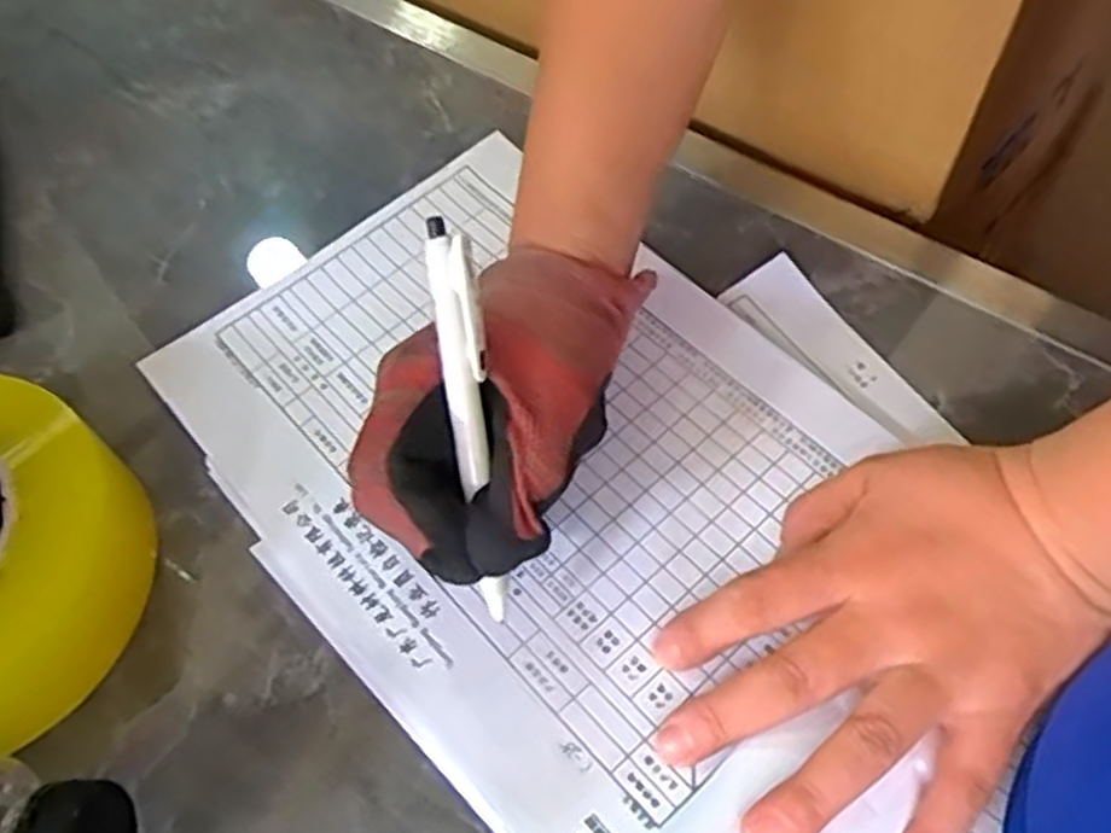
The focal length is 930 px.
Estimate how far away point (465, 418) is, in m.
0.296
